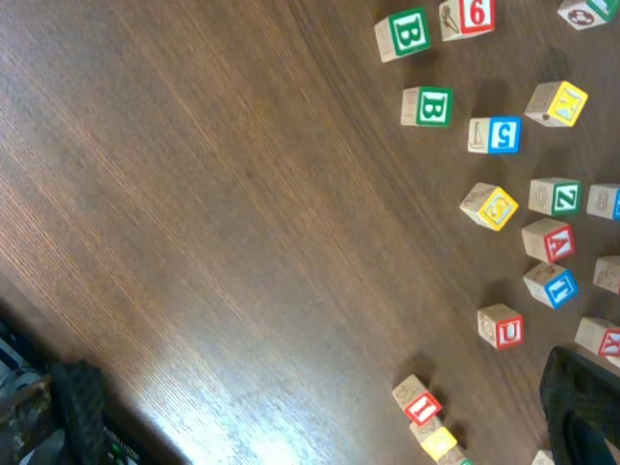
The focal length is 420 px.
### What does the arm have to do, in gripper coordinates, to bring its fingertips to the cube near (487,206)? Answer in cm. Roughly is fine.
right by 16 cm, down by 7 cm, forward by 27 cm

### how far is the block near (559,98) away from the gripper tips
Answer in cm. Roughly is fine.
37 cm

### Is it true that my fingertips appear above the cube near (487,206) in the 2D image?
no

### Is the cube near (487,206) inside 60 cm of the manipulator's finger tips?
yes

